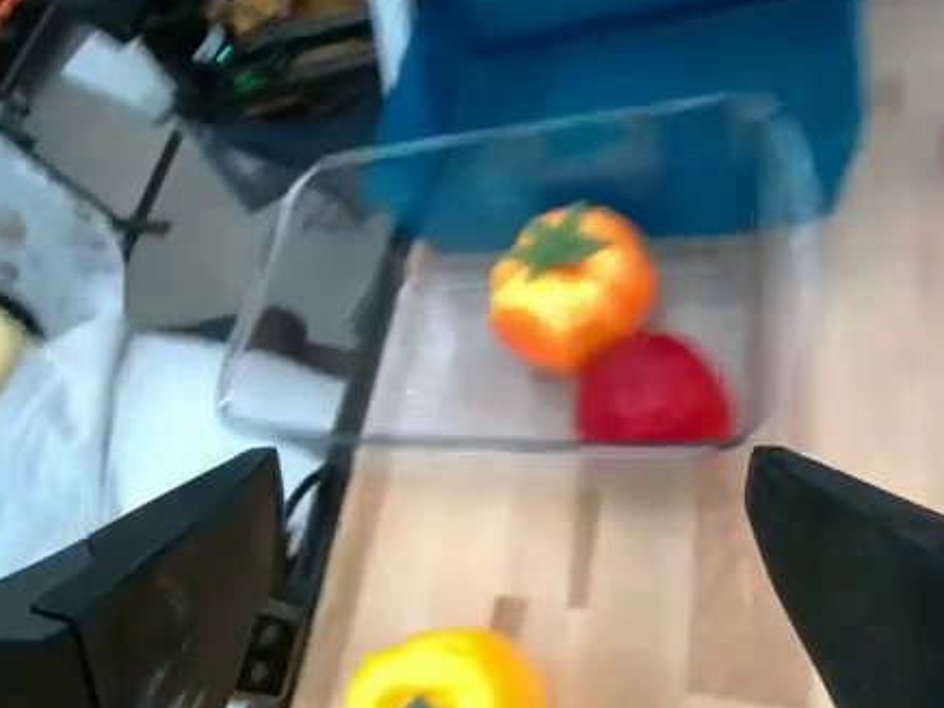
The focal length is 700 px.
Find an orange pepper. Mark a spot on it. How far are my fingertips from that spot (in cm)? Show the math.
Where the fingertips would meet: pixel (520, 483), depth ~ 10.9 cm
Orange pepper: pixel (568, 286), depth ~ 31.6 cm
Forward = object depth - fingertip depth = 31.6 - 10.9 = 20.7 cm
Right of the fingertips ~ 4.1 cm
Down from the fingertips ~ -5.3 cm
Straight-line distance = sqrt(forward**2 + right**2 + down**2) = sqrt(20.7**2 + 4.1**2 + (-5.3)**2) = 21.8 cm
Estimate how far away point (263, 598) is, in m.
0.098
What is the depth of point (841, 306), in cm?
32.8
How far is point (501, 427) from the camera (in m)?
0.371
